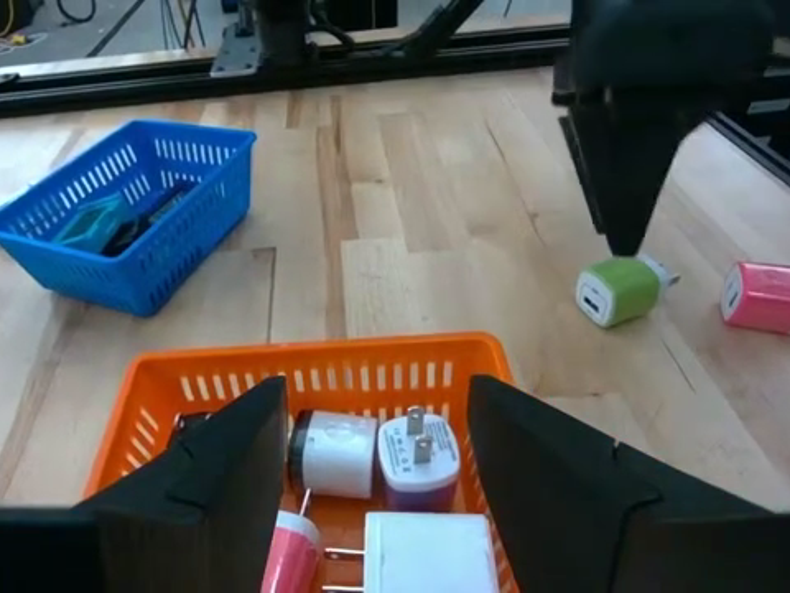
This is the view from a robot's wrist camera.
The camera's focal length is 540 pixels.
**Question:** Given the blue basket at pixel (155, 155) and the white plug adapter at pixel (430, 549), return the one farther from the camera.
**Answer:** blue basket

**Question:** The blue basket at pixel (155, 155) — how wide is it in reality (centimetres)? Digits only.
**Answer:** 15.1

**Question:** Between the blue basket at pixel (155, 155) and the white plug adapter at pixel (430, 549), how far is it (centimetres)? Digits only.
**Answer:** 34.9

